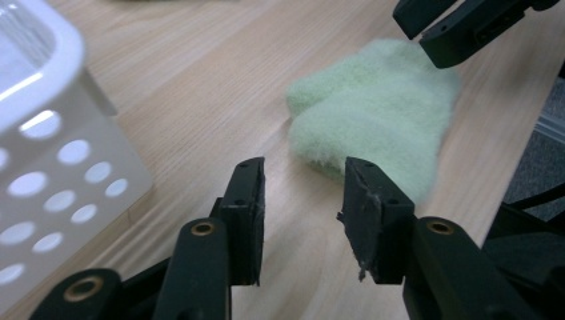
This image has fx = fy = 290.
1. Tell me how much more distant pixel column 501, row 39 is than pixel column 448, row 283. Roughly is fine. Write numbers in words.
fifteen centimetres
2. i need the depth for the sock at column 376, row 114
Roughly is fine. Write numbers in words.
fourteen centimetres
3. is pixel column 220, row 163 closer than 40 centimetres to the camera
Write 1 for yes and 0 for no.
1
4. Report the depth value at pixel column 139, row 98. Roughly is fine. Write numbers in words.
seventeen centimetres
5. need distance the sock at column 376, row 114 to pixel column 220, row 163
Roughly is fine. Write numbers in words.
eight centimetres
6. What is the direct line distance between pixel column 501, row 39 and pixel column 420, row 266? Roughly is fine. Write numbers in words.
twenty-one centimetres
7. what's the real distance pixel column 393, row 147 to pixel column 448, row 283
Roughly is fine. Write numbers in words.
eight centimetres
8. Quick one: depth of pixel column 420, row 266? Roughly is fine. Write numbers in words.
seven centimetres
